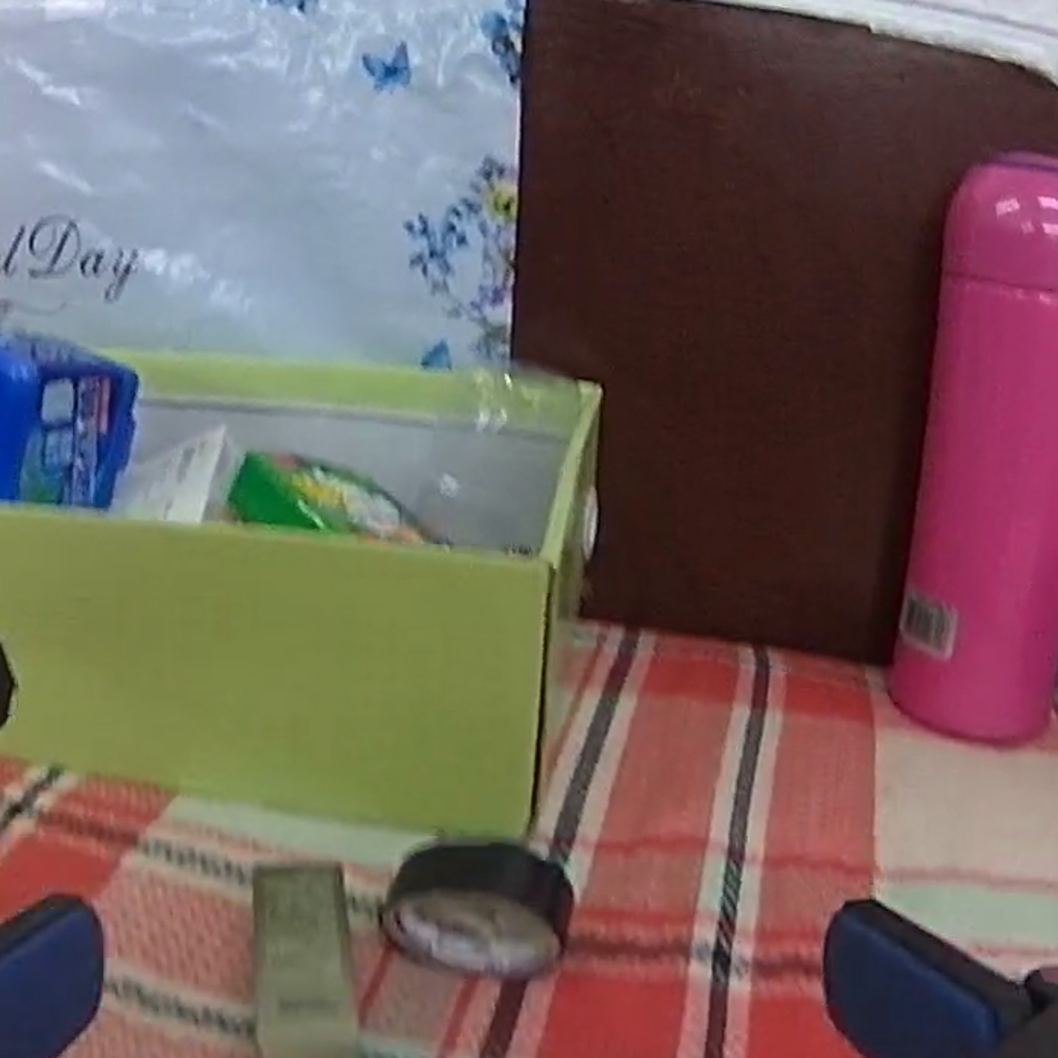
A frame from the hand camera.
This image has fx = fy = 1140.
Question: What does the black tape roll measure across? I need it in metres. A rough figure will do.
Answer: 0.04 metres.

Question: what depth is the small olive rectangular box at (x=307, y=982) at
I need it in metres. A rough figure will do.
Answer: 0.24 metres.

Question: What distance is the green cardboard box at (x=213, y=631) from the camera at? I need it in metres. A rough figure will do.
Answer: 0.30 metres.

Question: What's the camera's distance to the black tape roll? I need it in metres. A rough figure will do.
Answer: 0.26 metres.

